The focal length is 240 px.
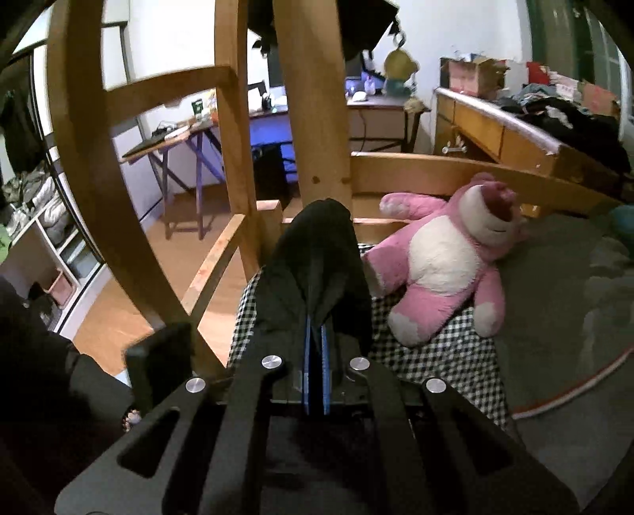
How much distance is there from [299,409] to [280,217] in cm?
45.5

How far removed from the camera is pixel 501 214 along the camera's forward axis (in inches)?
10.67

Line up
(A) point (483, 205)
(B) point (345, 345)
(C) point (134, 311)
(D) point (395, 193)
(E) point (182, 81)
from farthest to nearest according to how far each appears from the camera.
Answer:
(C) point (134, 311), (D) point (395, 193), (A) point (483, 205), (E) point (182, 81), (B) point (345, 345)

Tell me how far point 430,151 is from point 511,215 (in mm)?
1471

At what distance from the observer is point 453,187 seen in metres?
0.358

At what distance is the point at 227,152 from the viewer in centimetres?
33.5

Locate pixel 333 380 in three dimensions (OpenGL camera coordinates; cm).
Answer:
(0.6, -4.3, -7.8)

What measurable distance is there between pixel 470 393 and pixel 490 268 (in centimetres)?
19.9

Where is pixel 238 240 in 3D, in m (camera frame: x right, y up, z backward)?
(-0.132, 0.030, -0.398)

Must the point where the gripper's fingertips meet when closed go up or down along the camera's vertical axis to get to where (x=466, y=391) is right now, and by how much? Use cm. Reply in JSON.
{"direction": "down", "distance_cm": 15.5}

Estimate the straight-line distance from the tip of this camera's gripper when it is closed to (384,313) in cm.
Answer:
27.2

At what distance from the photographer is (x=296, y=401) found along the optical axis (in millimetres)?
71

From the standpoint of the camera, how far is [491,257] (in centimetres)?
31.4

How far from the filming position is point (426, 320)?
317mm

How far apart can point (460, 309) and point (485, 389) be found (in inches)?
5.51

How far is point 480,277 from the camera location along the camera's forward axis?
324 millimetres

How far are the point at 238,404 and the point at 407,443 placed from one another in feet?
0.165

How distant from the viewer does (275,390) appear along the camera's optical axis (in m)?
0.075

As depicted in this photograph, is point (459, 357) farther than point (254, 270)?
No

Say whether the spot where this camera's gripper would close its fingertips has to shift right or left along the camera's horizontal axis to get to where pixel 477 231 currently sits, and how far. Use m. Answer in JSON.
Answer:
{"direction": "right", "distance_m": 0.232}

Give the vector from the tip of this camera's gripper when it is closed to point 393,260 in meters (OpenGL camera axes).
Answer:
(0.119, 0.032, -0.242)

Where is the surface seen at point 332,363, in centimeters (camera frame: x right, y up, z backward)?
(0.6, -4.0, -8.6)

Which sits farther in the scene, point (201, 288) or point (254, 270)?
point (254, 270)

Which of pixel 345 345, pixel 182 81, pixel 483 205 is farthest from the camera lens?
pixel 483 205

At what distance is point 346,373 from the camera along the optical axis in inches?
3.22

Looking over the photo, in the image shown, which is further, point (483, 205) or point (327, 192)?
point (327, 192)

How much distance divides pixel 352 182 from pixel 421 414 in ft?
1.324
